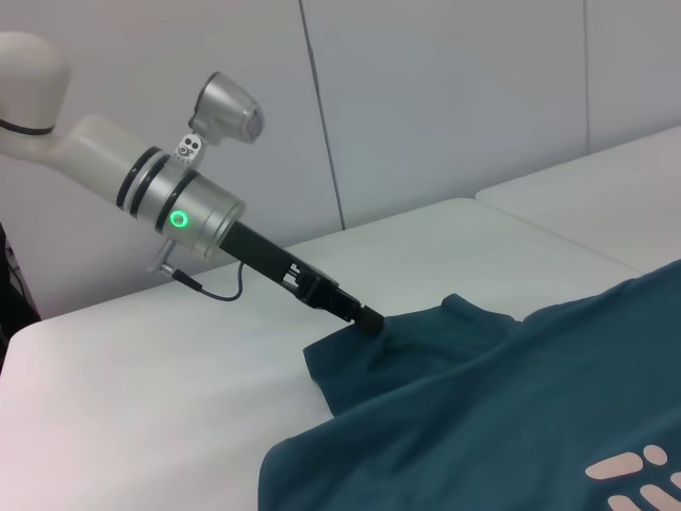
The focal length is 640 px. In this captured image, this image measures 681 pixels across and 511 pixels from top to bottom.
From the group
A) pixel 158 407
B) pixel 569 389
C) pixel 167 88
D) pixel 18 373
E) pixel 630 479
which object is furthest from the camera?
pixel 167 88

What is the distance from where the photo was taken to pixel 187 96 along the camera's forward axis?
2.531 feet

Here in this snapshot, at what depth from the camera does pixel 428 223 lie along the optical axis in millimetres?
824

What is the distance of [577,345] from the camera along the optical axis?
0.50 meters

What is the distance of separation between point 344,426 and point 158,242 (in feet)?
1.51

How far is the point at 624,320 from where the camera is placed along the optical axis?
518mm

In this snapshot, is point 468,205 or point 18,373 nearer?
point 18,373

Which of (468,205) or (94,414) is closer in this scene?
(94,414)

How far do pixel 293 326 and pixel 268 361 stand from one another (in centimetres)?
6.3

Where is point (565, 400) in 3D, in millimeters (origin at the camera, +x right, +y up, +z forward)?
(150, -98, 446)

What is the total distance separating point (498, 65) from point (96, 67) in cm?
50.4

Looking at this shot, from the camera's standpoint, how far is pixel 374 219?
896 millimetres

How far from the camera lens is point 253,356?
59.7 cm

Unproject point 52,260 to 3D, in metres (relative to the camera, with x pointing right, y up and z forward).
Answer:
(-0.355, -0.003, 0.787)

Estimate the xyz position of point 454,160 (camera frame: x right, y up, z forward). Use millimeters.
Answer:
(151, 137, 899)

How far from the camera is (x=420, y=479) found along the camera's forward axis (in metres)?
0.41

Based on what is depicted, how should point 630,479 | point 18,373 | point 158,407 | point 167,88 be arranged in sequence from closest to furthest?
point 630,479, point 158,407, point 18,373, point 167,88

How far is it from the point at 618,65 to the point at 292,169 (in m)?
0.49

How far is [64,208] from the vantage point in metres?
0.77

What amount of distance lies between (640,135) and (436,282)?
50.6 cm

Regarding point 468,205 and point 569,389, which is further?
point 468,205

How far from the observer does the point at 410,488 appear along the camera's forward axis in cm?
40.0

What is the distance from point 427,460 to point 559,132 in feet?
2.13
